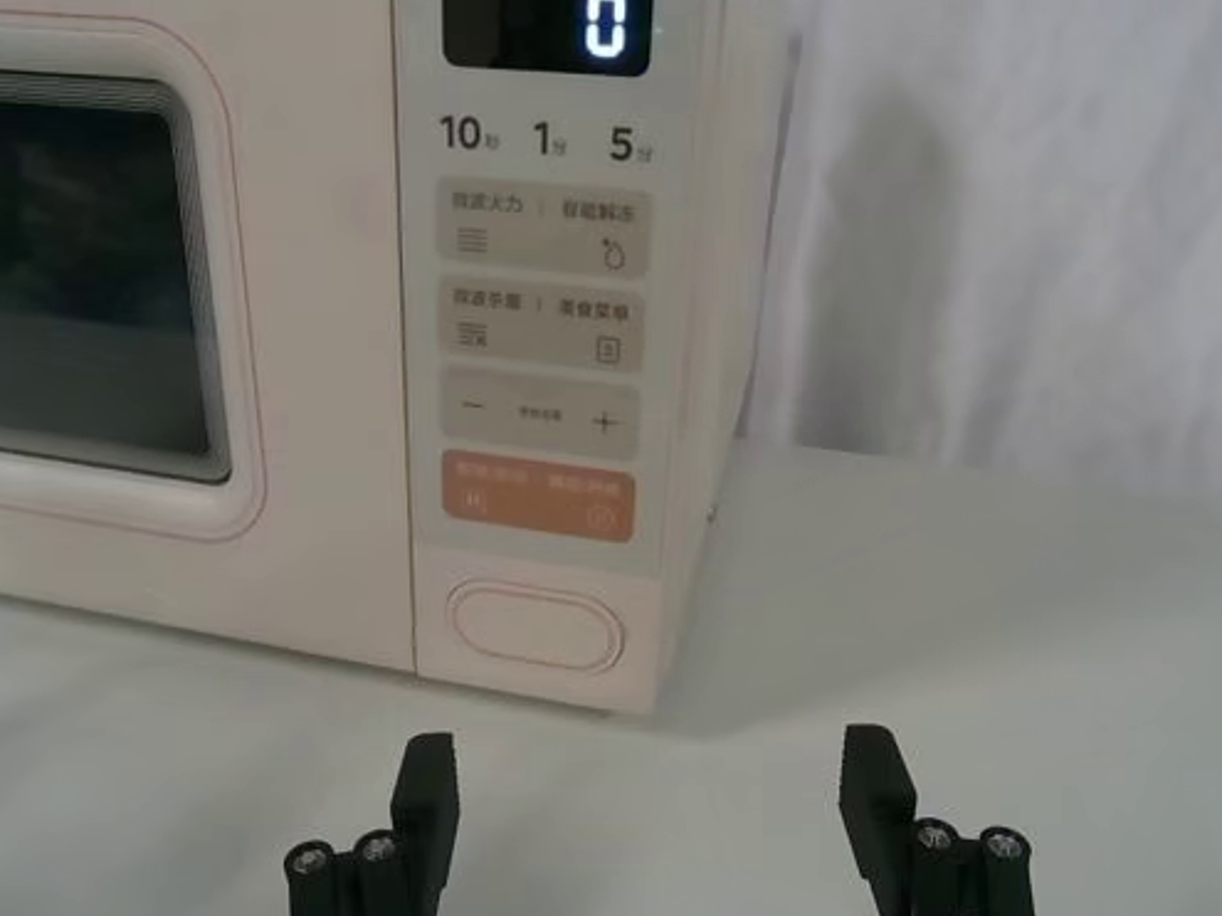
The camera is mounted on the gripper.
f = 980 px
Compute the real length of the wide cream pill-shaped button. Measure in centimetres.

approx. 5.6 centimetres

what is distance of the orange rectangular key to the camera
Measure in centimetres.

approx. 28.7 centimetres

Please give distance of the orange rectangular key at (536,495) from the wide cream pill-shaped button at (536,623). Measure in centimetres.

approx. 4.6 centimetres

